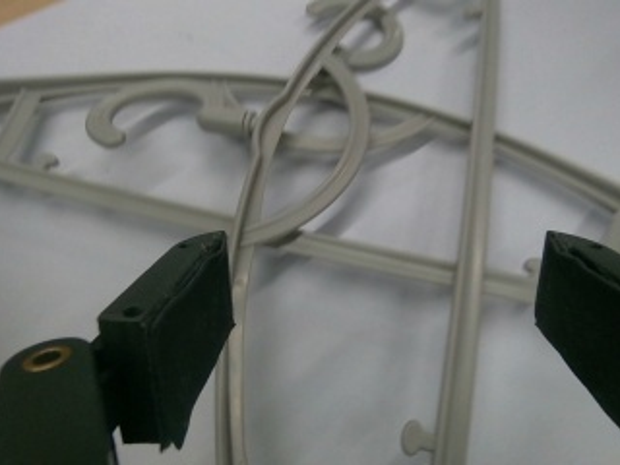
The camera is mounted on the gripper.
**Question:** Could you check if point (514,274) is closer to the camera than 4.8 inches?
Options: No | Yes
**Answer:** No

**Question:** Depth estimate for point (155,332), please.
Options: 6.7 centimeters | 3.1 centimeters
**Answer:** 6.7 centimeters

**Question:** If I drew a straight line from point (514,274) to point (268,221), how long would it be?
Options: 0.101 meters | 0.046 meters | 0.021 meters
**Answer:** 0.101 meters

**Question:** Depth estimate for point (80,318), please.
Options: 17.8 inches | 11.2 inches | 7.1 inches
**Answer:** 7.1 inches

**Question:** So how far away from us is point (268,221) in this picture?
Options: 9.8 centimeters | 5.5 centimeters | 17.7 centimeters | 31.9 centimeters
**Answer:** 17.7 centimeters

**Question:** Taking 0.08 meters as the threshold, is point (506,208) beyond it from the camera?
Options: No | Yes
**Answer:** Yes

